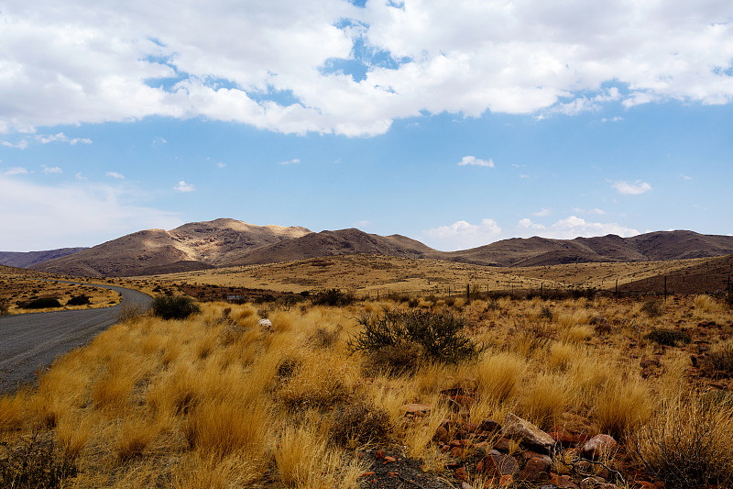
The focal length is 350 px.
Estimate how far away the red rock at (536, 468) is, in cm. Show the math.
Edges: (542, 458), (527, 481)
True span ≈ 25.3 cm
Span in the image = √((542 − 527)² + (481 − 458)²) = 27 px
Depth = focal length × true span / span in the image = 350 × 25.3 / 27 = 328.0 cm
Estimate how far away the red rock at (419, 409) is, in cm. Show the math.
Edges: (405, 408), (431, 410)
True span ≈ 35.0 cm
Span in the image = √((431 − 405)² + (410 − 408)²) = 26 px
Depth = focal length × true span / span in the image = 350 × 35.0 / 26 = 471.2 cm
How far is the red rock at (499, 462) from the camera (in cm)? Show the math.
Edges: (484, 463), (518, 463)
True span ≈ 32.9 cm
Span in the image = 518 − 484 = 34 px
Depth = focal length × true span / span in the image = 350 × 32.9 / 34 = 338.7 cm
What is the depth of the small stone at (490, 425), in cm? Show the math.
Edges: (480, 424), (501, 427)
True span ≈ 25.3 cm
Span in the image = √((501 − 480)² + (427 − 424)²) = 21 px
Depth = focal length × true span / span in the image = 350 × 25.3 / 21 = 421.7 cm
